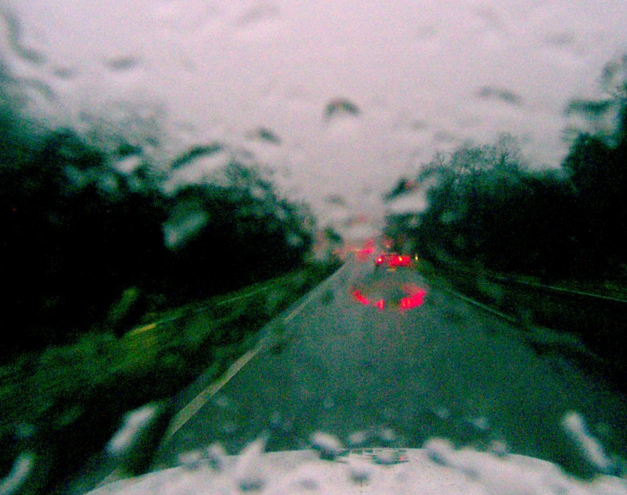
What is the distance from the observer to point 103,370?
661 cm

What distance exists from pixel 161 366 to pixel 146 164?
660 inches

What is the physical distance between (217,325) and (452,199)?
58031mm

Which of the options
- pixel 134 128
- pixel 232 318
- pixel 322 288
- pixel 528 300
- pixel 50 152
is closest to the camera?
pixel 232 318

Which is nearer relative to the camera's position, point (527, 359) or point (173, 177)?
point (527, 359)

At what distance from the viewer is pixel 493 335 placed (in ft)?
30.3

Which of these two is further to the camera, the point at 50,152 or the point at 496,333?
the point at 50,152

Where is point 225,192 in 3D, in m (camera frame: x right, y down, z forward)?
(-6.07, -3.80, 37.90)

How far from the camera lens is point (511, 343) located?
838 cm

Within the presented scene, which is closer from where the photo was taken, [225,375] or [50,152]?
[225,375]

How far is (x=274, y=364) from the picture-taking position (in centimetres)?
715

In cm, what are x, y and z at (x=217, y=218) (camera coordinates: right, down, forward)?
(-547, -167, 3146)

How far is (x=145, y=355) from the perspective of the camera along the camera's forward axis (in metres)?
8.26

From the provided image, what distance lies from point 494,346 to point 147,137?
59.1ft

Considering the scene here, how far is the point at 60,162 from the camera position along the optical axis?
51.4 feet

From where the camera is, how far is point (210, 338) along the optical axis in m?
9.73

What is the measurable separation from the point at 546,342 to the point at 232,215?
31.9 m

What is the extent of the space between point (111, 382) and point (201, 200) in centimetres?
2047

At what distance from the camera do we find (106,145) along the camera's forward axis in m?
22.8

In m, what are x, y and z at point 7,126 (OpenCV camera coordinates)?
(-6.70, -2.62, 12.33)

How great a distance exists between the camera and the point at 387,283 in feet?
95.2

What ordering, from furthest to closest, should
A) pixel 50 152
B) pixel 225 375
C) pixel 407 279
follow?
1. pixel 407 279
2. pixel 50 152
3. pixel 225 375

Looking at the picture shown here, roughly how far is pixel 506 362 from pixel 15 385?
20.3ft
